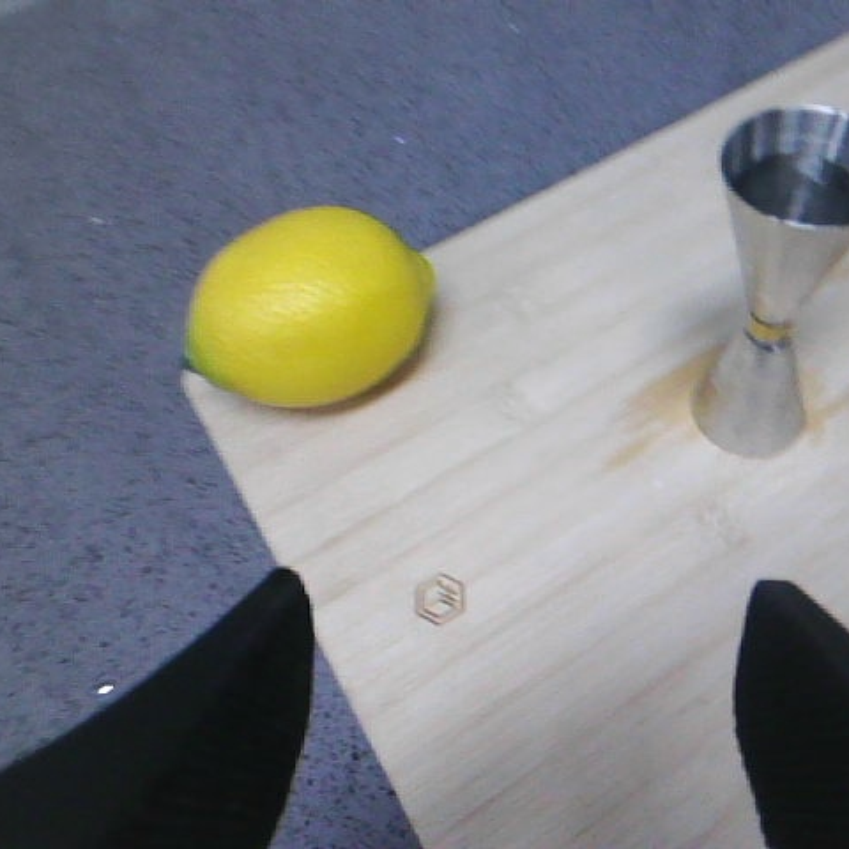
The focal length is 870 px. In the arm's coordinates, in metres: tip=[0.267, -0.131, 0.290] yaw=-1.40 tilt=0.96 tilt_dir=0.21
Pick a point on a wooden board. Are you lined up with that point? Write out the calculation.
Wooden board: at (536, 469)
Spot straight below the gripper: (535, 826)
Error right in the image: about 0.000 m
Error up in the image: about 0.116 m
Image right, in the arm's axes = (cos(yaw), sin(yaw)) = (cos(-1.40), sin(-1.40)) = (0.170, -0.985)
Image up, in the arm's axes = (-sin(yaw), cos(yaw)) = (0.985, 0.170)
Move = error right * image right + error up * image up = 0.000 * (0.170, -0.985) + 0.116 * (0.985, 0.170) = (0.114, 0.020) m
Goal = tip + move = (0.267, -0.131) + (0.114, 0.020) = (0.381, -0.111) m
Distance to move = sqrt(0.114^2 + 0.020^2) = 0.116 m
Lined up (within 0.02 m)? 0.116 >= 0.02, so no
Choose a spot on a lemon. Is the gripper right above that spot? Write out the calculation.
Lemon: at (308, 310)
Spot straight below the gripper: (535, 826)
Error right in the image: about -0.075 m
Error up in the image: about 0.145 m
Image right, in the arm's axes = (cos(yaw), sin(yaw)) = (cos(-1.40), sin(-1.40)) = (0.170, -0.985)
Image up, in the arm's axes = (-sin(yaw), cos(yaw)) = (0.985, 0.170)
Move = error right * image right + error up * image up = -0.075 * (0.170, -0.985) + 0.145 * (0.985, 0.170) = (0.130, 0.099) m
Goal = tip + move = (0.267, -0.131) + (0.130, 0.099) = (0.397, -0.032) m
Distance to move = sqrt(0.130^2 + 0.099^2) = 0.163 m
Lined up (within 0.02 m)? 0.163 >= 0.02, so no
